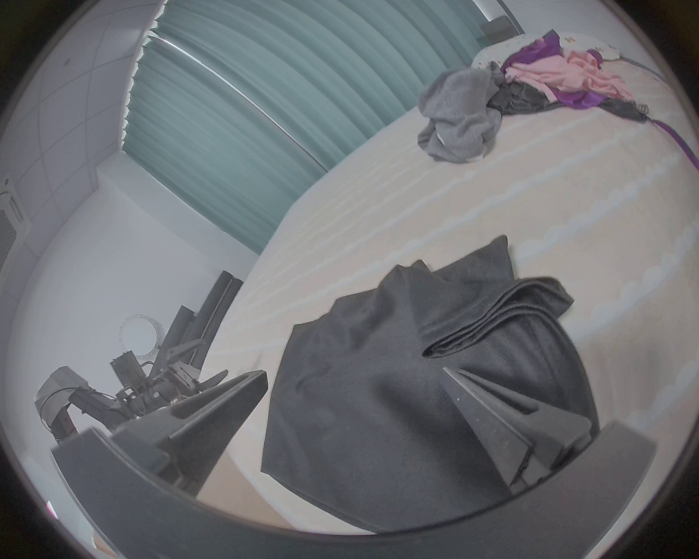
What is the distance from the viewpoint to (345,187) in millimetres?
596

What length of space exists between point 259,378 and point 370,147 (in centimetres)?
98.4

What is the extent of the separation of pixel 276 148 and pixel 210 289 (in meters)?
1.805

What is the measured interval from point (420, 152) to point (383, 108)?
3.764ft

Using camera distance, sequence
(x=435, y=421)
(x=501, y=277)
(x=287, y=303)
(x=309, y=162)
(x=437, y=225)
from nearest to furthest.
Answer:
(x=435, y=421)
(x=501, y=277)
(x=437, y=225)
(x=287, y=303)
(x=309, y=162)

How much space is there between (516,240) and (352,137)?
1.542m

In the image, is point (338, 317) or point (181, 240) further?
point (181, 240)

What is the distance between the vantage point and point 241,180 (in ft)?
5.341

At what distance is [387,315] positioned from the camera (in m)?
0.166

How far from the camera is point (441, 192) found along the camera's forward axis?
23.6 centimetres

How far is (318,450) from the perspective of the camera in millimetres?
130

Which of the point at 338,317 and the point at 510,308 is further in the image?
the point at 338,317

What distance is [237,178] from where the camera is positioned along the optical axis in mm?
1614

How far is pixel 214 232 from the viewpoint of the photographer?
2102 mm

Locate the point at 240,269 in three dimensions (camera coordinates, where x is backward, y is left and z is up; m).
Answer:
(-2.269, 1.429, 0.141)

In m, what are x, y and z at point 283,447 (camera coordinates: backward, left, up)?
(-0.156, 0.071, -0.182)

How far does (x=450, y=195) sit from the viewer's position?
22.0 centimetres

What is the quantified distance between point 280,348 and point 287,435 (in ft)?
0.518

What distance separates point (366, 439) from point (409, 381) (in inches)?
2.13

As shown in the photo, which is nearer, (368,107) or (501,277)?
(501,277)

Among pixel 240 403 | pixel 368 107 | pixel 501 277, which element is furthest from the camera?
pixel 368 107

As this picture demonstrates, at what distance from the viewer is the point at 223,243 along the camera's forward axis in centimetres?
216.7

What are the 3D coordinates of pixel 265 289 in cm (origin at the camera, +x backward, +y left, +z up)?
(-56.3, 26.2, -3.1)
